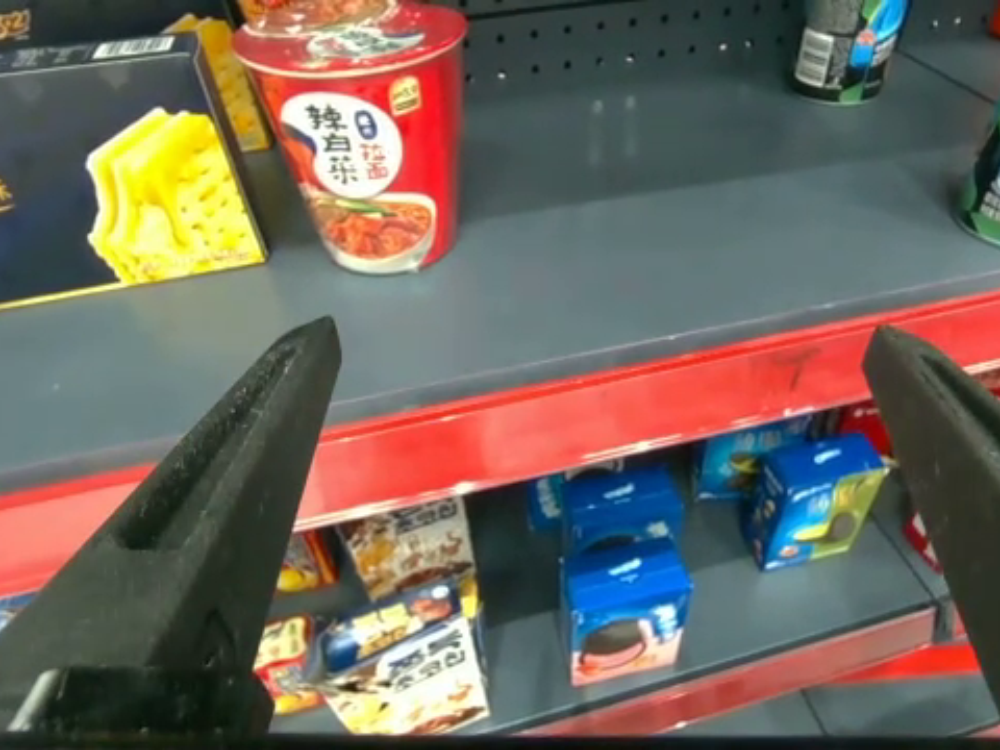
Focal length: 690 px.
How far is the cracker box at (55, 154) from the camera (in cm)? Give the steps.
Physical size ≈ 11.0 cm
Opposite edges: (37, 48), (79, 295)
Apparent size = sqrt((79 - 37)^2 + (295 - 48)^2) = 251 px
Distance = focal length * physical size / apparent size = 690 * 11.0 / 251 = 30.2 cm
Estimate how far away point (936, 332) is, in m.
0.324
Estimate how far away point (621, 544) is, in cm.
56.7
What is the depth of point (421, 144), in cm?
29.7
